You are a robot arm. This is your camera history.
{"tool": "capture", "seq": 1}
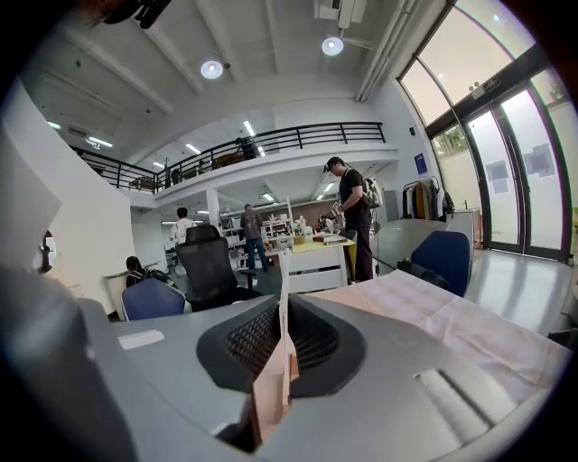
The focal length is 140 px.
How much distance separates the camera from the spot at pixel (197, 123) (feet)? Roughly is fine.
roughly 11 feet

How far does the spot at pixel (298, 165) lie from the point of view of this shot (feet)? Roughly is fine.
roughly 10 feet

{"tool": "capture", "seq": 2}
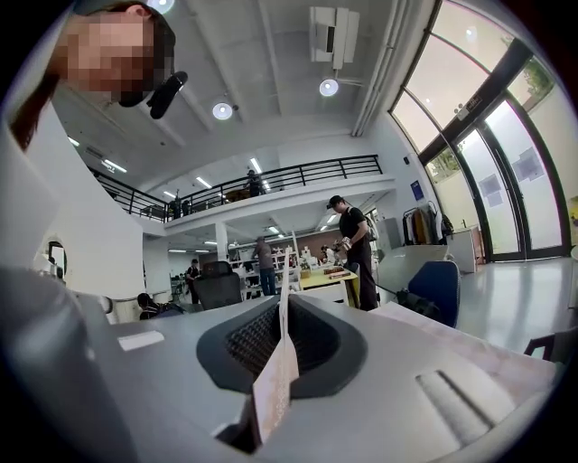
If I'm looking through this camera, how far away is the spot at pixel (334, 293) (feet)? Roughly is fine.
roughly 3 feet

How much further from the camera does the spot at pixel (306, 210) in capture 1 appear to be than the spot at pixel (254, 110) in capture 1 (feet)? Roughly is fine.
roughly 13 feet

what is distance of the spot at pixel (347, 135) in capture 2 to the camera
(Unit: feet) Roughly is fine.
roughly 14 feet

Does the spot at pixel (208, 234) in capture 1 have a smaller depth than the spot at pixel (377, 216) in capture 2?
yep

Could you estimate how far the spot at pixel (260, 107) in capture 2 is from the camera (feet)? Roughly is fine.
roughly 13 feet

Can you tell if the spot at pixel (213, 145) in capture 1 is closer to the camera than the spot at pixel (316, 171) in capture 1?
nope

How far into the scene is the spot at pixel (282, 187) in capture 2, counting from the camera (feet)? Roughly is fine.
roughly 14 feet

